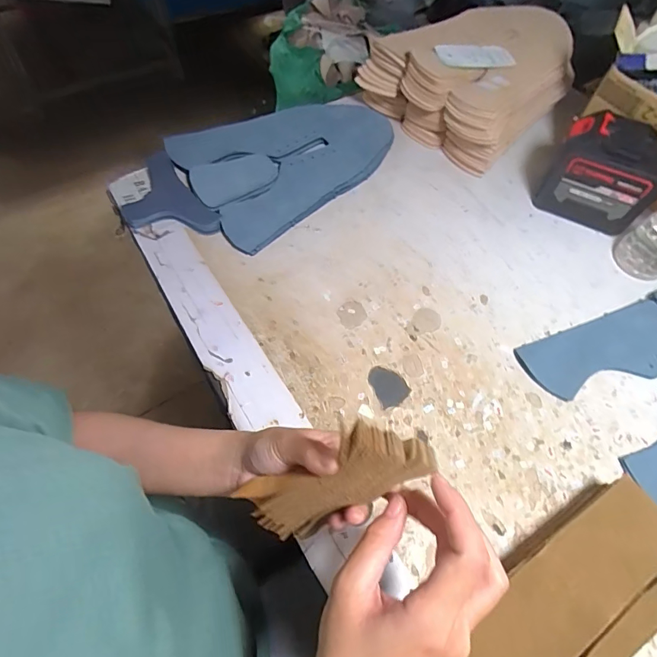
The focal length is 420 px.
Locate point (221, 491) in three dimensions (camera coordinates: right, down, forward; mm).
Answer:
(-85, 128, 332)

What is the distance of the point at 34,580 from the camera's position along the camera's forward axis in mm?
183

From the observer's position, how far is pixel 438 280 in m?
0.489

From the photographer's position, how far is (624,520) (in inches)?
12.61

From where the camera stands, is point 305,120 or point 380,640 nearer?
point 380,640

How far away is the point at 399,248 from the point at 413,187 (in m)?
0.121

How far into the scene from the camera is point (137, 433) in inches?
14.26

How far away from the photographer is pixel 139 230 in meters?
0.505

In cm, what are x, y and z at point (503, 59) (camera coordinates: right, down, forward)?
(23.3, -36.2, 57.0)

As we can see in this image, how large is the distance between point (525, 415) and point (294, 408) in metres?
0.221

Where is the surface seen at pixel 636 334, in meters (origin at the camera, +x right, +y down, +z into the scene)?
(0.325, 0.005, 0.459)

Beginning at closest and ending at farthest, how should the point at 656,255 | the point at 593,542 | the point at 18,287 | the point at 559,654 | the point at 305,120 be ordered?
the point at 559,654 < the point at 593,542 < the point at 656,255 < the point at 305,120 < the point at 18,287

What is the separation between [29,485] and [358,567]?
17.6 centimetres

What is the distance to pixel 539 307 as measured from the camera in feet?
1.560

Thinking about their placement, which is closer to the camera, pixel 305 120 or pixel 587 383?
pixel 587 383

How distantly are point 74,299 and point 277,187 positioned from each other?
1424 millimetres

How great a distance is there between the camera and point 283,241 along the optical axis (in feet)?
1.672

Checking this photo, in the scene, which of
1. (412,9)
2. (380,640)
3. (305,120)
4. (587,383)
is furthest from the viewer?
(412,9)

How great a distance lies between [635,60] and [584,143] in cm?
11.4

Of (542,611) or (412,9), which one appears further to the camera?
(412,9)

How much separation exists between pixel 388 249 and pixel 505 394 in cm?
20.5

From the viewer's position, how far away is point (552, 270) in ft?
1.662

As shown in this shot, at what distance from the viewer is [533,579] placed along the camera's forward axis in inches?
11.97
